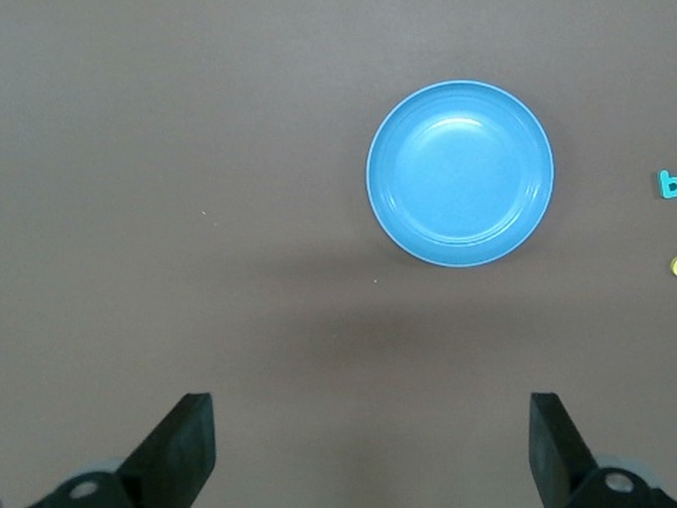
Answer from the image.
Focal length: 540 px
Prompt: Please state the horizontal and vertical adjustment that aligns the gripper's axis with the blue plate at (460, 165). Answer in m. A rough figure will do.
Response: Move 0.07 metres right and 0.07 metres up.

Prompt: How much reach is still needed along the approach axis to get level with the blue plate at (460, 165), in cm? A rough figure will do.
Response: About 42 centimetres, forward only.

